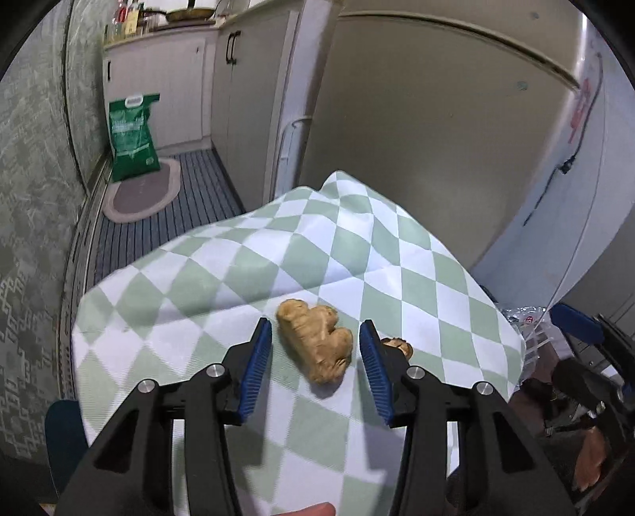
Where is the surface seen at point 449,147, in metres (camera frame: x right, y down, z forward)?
(0.158, -0.136, 0.234)

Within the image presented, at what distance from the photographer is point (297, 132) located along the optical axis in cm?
49.0

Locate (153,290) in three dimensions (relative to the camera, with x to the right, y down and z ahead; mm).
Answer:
(-95, 16, 121)

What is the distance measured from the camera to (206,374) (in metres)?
0.073

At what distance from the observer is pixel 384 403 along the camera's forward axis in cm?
7.1

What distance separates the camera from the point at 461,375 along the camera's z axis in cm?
12.1

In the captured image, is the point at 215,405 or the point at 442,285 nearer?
the point at 215,405

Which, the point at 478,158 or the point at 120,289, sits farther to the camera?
the point at 478,158

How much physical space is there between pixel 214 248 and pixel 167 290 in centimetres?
4.1

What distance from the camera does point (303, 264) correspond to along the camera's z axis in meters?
0.155

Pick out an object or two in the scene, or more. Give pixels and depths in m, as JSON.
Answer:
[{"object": "checked bench", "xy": [222, 278], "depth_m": 0.136}]

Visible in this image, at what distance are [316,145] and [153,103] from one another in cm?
103.3

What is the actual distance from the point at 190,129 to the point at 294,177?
3.046 feet

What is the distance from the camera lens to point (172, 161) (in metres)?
1.039

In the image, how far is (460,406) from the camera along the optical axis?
61 mm

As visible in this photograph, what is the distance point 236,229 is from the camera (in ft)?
0.604

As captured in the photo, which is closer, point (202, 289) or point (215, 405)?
point (215, 405)

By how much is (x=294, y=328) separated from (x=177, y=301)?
6.9cm
